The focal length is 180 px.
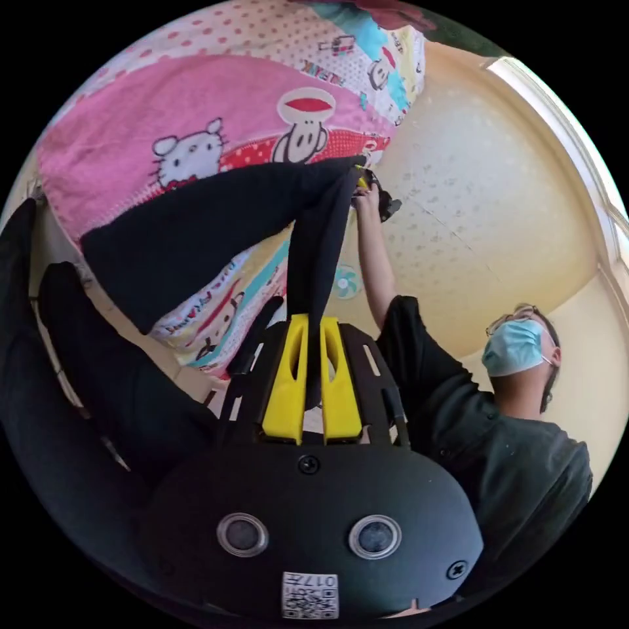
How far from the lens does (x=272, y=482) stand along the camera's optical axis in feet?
0.134

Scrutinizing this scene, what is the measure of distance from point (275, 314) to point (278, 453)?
2.132 ft

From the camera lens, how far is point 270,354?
92 mm

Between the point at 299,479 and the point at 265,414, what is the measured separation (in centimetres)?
3.0

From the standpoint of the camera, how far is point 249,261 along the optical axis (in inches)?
13.11

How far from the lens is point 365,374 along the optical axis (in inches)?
3.24

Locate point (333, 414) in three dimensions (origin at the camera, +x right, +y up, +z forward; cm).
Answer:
(0.7, -3.6, 6.7)

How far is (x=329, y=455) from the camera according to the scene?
0.159 feet

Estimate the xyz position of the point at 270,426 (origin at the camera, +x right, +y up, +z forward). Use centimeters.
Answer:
(-1.8, -3.9, 6.3)

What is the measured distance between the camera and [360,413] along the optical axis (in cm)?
6.7

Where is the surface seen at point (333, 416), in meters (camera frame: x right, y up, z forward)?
(0.006, -0.036, 0.066)

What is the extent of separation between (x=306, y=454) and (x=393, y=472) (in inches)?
1.09

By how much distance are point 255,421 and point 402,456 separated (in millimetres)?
54

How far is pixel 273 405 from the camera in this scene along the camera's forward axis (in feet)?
0.229

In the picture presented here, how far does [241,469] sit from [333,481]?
0.092ft

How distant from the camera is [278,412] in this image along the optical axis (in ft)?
0.221

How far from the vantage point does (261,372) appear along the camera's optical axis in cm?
8.2
